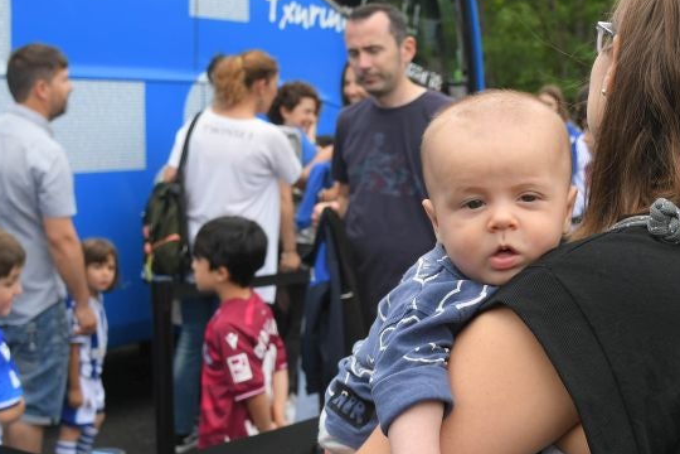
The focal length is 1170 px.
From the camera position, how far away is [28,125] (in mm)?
5094

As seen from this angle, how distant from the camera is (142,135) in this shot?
680 centimetres

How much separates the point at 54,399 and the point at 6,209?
2.90ft

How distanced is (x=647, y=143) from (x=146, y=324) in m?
6.02

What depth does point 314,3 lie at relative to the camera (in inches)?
309

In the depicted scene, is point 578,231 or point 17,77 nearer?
point 578,231

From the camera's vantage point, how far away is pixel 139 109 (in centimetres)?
675

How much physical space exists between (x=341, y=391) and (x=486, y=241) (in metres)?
0.28

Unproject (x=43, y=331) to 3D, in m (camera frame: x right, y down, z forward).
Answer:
(-1.33, 0.47, 5.32)

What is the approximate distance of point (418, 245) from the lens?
14.4 ft

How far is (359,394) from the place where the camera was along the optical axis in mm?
1499

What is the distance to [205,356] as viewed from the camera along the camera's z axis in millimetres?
4117

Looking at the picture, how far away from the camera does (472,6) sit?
9608mm

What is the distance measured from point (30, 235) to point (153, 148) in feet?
5.84

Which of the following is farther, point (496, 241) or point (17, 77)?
point (17, 77)

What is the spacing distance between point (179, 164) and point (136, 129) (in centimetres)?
101

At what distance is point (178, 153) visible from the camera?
593 cm

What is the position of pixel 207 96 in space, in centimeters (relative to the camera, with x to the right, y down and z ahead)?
(-79, -77, 712)

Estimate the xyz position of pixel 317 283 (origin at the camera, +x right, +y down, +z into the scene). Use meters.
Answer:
(-0.10, 0.26, 5.40)

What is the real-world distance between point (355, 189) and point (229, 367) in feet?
2.95
